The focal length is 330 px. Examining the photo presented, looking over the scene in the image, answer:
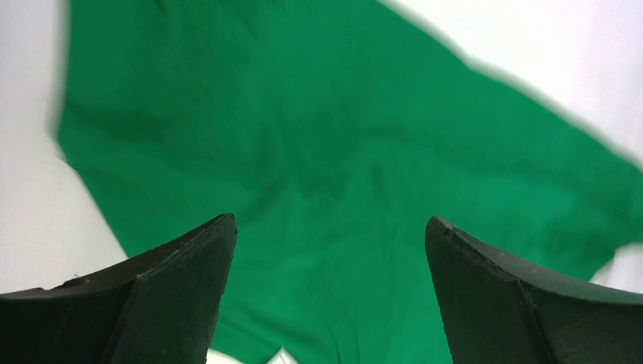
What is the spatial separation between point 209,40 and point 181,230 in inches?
5.17

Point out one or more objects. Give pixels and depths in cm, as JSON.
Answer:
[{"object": "green t-shirt", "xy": [341, 151], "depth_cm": 26.4}]

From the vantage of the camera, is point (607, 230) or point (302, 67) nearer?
point (302, 67)

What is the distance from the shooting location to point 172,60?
8.40 inches

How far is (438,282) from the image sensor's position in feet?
0.42

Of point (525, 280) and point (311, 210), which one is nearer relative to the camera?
point (525, 280)

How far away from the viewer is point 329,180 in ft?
0.86

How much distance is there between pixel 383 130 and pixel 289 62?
9.4cm

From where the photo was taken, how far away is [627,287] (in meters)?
0.44

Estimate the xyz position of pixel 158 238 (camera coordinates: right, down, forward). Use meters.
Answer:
(-0.116, 0.039, 0.223)

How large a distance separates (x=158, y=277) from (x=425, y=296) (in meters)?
0.28

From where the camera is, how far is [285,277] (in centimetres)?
26.0

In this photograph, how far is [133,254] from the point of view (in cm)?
21.9

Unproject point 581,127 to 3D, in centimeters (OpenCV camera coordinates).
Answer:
(29.0, -6.3, 36.9)

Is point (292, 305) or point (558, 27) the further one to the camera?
point (558, 27)

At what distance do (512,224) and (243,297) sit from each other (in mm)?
283

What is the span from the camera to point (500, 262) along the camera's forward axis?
0.299ft

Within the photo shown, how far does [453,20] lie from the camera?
28.9 cm
